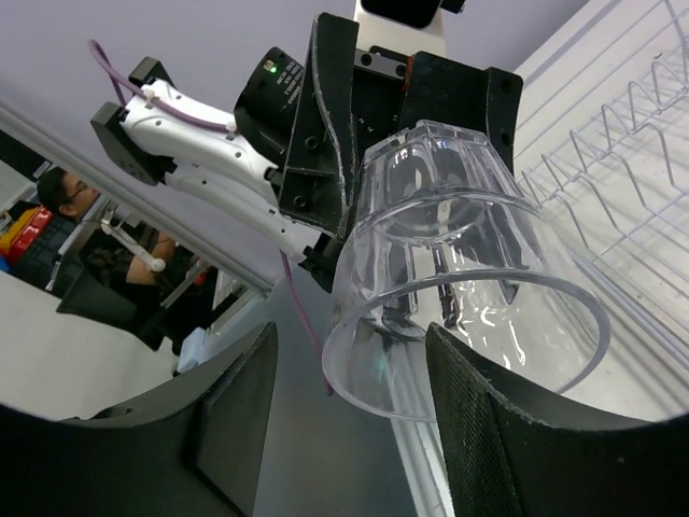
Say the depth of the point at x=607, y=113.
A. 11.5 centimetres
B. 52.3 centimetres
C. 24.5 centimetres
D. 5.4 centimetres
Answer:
B
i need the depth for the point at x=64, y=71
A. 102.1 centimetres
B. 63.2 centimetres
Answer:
B
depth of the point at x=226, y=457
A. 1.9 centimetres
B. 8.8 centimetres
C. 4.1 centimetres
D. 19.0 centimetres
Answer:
B
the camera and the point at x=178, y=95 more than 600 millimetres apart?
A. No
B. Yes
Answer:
A
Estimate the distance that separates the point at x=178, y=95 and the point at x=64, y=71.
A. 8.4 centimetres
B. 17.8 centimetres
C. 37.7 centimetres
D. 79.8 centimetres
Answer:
C
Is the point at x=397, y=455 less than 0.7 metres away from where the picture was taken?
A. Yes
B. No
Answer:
A
